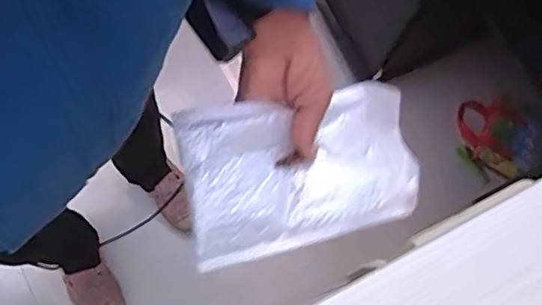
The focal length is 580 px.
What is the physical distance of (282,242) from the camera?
1.554 feet

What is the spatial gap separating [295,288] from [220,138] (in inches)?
51.39

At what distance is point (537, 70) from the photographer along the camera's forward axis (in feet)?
3.748

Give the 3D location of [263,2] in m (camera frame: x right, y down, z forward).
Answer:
(-0.005, -0.105, 0.406)

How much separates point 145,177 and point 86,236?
17.9cm

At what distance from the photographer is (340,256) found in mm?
1678

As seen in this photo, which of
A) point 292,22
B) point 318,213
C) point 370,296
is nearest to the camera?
point 370,296

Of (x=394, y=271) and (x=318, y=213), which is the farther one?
(x=318, y=213)

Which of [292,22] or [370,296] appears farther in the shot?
[292,22]

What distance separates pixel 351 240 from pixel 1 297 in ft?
3.058

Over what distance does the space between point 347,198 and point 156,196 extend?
0.792 meters

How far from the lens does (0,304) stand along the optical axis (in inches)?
44.55

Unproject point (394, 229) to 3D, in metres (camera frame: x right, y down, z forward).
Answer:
(0.332, 0.209, 1.589)

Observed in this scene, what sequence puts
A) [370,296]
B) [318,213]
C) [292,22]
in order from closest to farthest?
[370,296], [292,22], [318,213]

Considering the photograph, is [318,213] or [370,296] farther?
[318,213]

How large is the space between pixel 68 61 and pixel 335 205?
29.2 centimetres

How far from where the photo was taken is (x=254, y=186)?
466 mm

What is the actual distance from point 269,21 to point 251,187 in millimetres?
131

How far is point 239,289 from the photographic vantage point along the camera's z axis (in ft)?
5.577

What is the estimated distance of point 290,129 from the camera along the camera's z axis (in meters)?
0.474

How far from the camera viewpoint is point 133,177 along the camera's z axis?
1.198m

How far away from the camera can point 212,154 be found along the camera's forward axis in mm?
446

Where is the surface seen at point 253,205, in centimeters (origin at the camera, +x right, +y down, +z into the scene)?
(-1.4, 4.2, 46.4)
